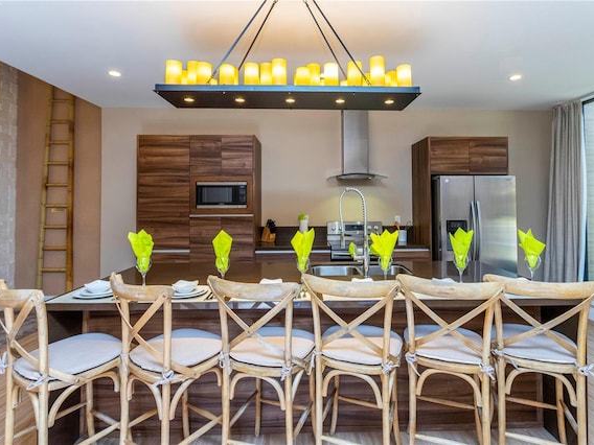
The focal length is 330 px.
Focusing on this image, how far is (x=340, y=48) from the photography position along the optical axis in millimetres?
2797

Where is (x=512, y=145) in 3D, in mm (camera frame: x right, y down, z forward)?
(3013, -1072, 4647)

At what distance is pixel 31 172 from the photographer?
456 centimetres

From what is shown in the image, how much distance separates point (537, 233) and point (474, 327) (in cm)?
352

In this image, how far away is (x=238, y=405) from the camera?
1.95 m

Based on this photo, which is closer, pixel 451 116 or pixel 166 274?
pixel 166 274

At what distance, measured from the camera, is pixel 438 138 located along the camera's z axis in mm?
4027

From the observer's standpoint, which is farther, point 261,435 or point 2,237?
point 2,237

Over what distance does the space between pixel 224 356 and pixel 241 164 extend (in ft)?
8.91

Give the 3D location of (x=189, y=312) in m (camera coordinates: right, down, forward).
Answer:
(-0.62, 0.52, 1.93)

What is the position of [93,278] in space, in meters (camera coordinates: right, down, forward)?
(-2.75, 0.76, 4.51)

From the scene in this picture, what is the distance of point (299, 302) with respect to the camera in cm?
163

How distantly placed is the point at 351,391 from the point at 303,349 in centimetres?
57

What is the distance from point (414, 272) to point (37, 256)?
4898 millimetres

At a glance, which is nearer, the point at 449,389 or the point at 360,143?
the point at 449,389

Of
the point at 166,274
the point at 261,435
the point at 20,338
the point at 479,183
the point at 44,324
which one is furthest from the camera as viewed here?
the point at 479,183

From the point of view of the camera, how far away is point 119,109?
444cm

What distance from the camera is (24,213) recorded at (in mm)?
4540

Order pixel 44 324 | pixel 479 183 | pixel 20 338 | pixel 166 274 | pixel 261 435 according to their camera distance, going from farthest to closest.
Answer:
pixel 479 183 > pixel 20 338 > pixel 166 274 > pixel 261 435 > pixel 44 324

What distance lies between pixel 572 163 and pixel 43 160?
6910 millimetres

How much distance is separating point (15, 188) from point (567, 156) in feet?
23.7

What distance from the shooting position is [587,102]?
4116 mm

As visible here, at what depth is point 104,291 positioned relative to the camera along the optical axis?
1.79 metres
